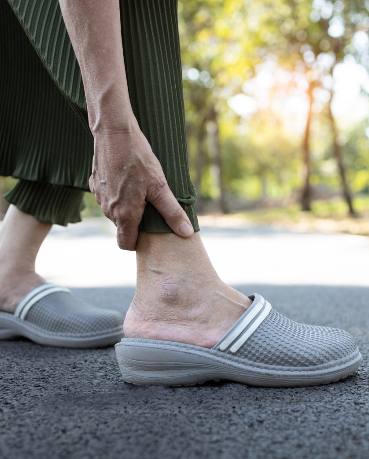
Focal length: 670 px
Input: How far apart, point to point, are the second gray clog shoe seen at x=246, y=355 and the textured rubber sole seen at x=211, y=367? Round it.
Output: 4 centimeters
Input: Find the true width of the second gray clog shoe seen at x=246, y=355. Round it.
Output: 9 centimeters
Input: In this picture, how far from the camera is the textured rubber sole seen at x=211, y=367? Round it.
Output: 71 centimeters
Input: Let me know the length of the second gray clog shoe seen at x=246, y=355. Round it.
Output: 25 centimeters
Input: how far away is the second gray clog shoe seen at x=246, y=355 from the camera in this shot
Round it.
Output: 71 centimeters
